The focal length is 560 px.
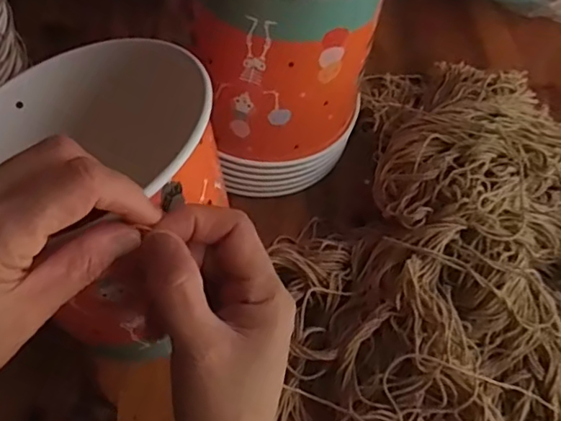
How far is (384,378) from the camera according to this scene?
1.176 feet

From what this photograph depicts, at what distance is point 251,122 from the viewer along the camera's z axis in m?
0.404

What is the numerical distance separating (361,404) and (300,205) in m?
0.174

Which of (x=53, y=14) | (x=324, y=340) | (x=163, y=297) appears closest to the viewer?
(x=163, y=297)

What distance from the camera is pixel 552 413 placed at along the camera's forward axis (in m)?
0.378

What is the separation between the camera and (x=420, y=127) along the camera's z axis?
45.9 centimetres

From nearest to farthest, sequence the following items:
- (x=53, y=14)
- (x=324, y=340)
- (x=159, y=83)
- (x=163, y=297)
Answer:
(x=163, y=297), (x=159, y=83), (x=324, y=340), (x=53, y=14)

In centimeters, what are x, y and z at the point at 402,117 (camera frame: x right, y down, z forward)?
(9.8, -7.5, 48.8)

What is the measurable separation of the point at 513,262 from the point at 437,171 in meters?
0.081

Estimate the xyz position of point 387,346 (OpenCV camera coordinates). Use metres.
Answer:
(0.068, 0.089, 0.373)

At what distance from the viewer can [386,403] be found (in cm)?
35.7

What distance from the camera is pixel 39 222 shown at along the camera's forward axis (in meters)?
0.189

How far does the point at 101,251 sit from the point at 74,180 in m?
0.040

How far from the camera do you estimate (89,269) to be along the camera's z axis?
220 millimetres

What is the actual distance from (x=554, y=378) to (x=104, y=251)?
1.001 feet

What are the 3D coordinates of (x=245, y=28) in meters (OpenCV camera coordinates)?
(-0.023, -0.111, 0.352)

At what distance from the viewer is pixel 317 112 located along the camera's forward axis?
1.332 ft

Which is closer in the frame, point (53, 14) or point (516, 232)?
point (516, 232)

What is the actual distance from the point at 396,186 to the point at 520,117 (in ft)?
0.409

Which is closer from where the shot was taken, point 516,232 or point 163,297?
point 163,297

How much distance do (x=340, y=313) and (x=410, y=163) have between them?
128 mm

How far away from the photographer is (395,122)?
48.9 cm

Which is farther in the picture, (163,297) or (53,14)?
(53,14)
